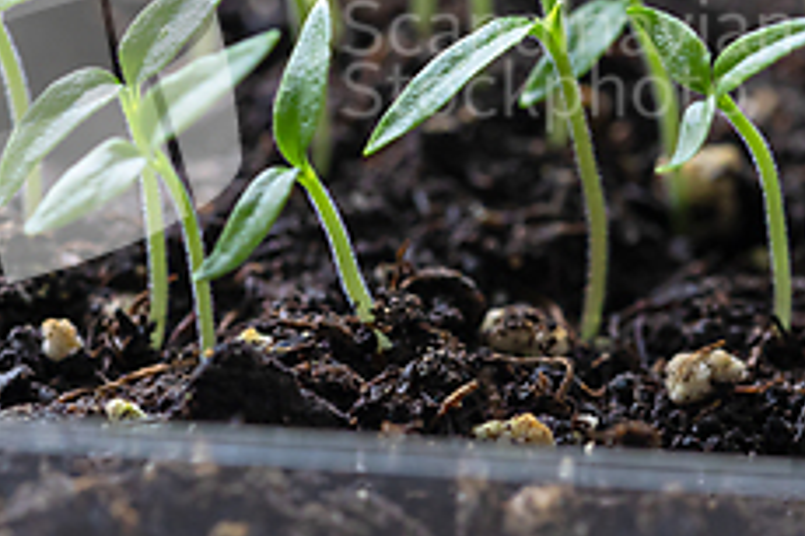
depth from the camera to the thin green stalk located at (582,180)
246 millimeters.
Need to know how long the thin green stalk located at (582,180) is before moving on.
33 millimeters.
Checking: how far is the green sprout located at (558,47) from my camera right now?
224 millimeters.
